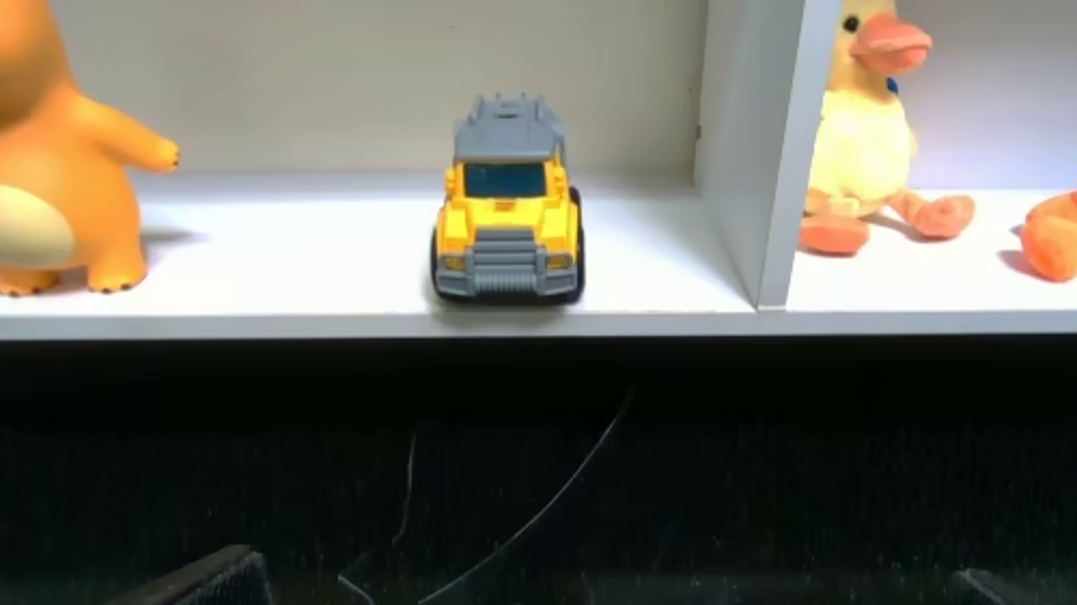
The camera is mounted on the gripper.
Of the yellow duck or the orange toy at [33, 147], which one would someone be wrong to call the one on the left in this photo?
the yellow duck
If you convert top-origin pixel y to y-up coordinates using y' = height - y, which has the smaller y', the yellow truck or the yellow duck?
the yellow truck
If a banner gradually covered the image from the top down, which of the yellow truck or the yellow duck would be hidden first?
the yellow duck
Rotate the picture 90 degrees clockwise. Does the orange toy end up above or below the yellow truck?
above
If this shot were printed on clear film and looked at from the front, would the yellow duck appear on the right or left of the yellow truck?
right
